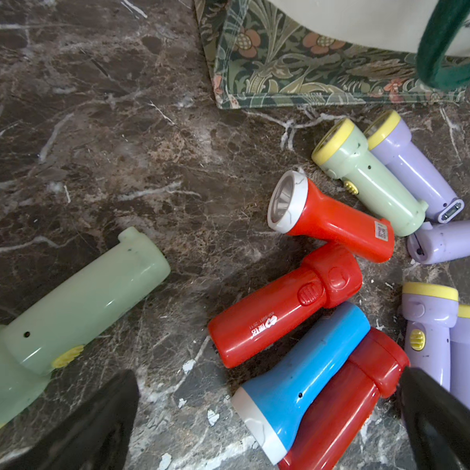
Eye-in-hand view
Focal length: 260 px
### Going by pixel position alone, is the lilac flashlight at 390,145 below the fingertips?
no

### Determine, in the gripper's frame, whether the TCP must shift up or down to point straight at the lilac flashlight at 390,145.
up

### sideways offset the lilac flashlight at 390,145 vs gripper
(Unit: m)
right: 0.117 m

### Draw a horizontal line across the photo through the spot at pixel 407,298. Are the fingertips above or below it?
below

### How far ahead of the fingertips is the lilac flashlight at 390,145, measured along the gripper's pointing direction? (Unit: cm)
19.8 cm

